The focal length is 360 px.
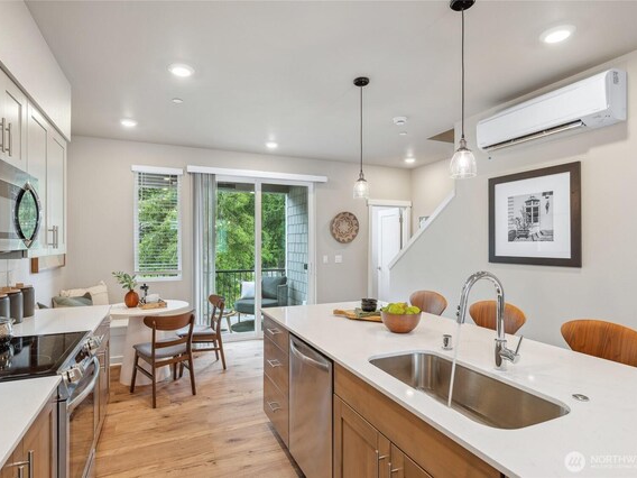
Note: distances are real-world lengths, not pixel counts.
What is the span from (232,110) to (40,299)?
249 centimetres

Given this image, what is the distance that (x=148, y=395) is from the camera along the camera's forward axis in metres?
3.29

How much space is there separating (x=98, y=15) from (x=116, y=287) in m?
3.22

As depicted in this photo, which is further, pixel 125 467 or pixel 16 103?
pixel 125 467

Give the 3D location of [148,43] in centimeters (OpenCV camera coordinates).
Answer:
(-109, -125, 229)

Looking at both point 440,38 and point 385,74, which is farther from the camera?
point 385,74

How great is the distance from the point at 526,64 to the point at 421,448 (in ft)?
8.80

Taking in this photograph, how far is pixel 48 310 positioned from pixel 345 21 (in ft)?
9.43

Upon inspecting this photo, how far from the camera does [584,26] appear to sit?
7.17ft

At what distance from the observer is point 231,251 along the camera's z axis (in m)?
5.13

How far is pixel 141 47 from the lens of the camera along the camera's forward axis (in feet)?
7.68

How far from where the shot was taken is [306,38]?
7.47 feet

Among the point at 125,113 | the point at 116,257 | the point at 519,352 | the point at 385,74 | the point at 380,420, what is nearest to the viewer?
the point at 380,420

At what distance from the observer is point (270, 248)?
5.40 m

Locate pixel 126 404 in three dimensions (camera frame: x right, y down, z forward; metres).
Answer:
(-1.67, 1.44, 3.11)

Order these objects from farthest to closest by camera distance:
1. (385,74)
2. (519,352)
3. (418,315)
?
(385,74), (418,315), (519,352)

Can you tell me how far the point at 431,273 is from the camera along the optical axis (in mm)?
4037

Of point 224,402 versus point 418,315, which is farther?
point 224,402

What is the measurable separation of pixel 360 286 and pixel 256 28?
437 cm

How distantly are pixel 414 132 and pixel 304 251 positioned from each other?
234 cm

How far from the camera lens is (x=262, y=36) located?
224cm

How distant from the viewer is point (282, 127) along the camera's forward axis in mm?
4013

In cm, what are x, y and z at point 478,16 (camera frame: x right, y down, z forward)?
(90, -126, 208)
